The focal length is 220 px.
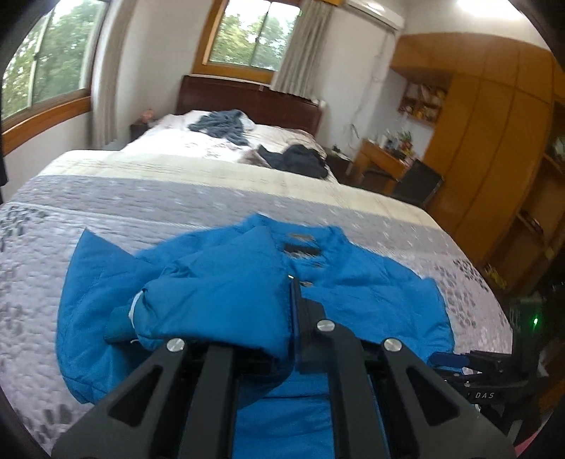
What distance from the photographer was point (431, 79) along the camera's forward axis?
5.450ft

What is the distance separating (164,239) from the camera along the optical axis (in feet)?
1.027

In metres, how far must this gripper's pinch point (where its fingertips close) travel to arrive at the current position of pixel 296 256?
0.221

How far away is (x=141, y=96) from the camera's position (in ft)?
5.748

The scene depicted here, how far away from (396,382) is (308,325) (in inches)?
1.64

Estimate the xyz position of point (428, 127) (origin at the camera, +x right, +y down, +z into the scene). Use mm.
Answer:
(1882, -1385, 2135)

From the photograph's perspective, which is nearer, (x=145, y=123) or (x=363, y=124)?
(x=145, y=123)

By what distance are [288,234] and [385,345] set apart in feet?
1.068

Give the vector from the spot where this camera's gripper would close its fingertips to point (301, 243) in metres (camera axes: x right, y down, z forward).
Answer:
(0.030, -0.019, 0.250)

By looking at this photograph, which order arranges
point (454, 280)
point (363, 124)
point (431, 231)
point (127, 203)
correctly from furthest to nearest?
point (363, 124) → point (431, 231) → point (454, 280) → point (127, 203)

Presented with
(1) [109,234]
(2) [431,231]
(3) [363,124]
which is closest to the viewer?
(1) [109,234]

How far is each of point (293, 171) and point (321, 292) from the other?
0.564 m

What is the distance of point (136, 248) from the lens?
0.280 meters

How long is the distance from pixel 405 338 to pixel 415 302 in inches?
3.30

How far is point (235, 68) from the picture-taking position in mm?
2008

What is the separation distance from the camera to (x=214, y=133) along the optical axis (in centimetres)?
178.9

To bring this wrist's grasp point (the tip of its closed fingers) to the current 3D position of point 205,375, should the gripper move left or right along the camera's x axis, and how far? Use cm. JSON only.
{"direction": "left", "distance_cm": 2.3}

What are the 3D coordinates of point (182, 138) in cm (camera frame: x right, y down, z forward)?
(-84.7, -79.3, 155.8)

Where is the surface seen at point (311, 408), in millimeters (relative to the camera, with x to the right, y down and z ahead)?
(28, 174, 164)

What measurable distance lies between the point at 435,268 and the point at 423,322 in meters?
0.266

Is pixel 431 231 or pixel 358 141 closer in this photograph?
pixel 431 231

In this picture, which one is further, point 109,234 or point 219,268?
point 109,234

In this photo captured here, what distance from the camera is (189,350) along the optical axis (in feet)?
0.212

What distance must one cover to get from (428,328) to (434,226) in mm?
591

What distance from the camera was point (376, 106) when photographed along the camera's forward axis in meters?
2.467

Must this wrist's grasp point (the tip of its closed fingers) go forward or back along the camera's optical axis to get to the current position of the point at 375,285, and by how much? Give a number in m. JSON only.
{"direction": "forward", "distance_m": 0.199}

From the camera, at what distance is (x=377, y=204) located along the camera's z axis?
2.192 ft
